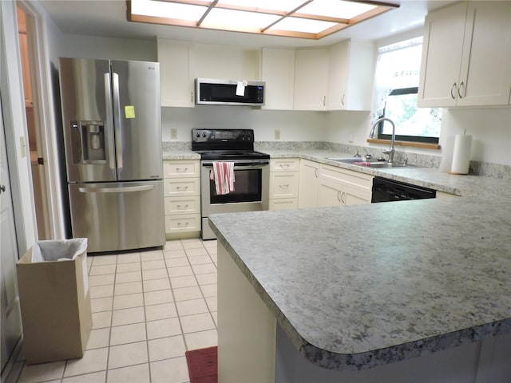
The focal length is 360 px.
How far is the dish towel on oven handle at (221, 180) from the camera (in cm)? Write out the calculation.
Edges: (222, 161), (222, 195)
Real size ~ 34.4 cm
Size in the image = 195 - 161 = 34 px
Depth = focal length * real size / size in the image = 360 * 34.4 / 34 = 364.2 cm
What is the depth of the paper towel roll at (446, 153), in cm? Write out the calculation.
Edges: (449, 135), (445, 172)
Real size ~ 28.8 cm
Size in the image = sqrt((449 - 445)**2 + (172 - 135)**2) = 37 px
Depth = focal length * real size / size in the image = 360 * 28.8 / 37 = 280.2 cm
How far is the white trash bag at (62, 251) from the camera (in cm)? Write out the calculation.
Edges: (31, 251), (86, 248)
Real size ~ 32.5 cm
Size in the image = sqrt((86 - 31)**2 + (251 - 248)**2) = 55 px
Depth = focal length * real size / size in the image = 360 * 32.5 / 55 = 212.7 cm
